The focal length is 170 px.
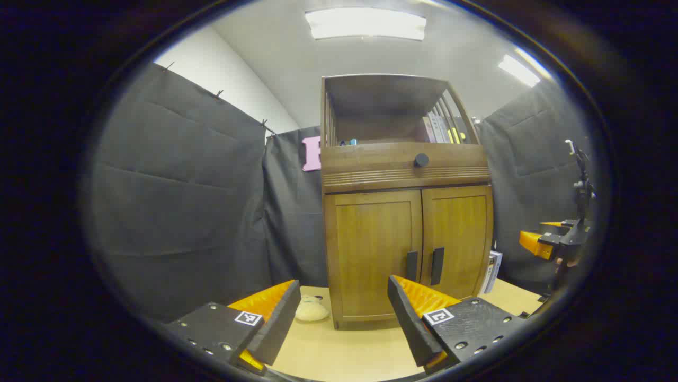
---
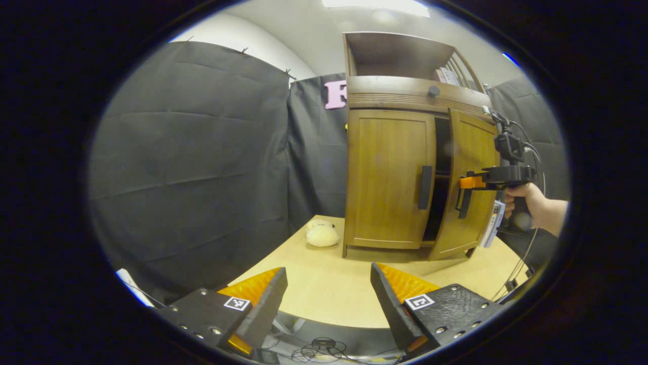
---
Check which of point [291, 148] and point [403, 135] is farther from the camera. Point [291, 148].
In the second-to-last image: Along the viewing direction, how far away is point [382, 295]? Around 0.356 meters.
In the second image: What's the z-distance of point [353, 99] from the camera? Around 0.377 meters.
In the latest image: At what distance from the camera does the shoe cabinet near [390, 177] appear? Around 0.389 meters.
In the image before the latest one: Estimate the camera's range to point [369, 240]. Around 0.373 meters.
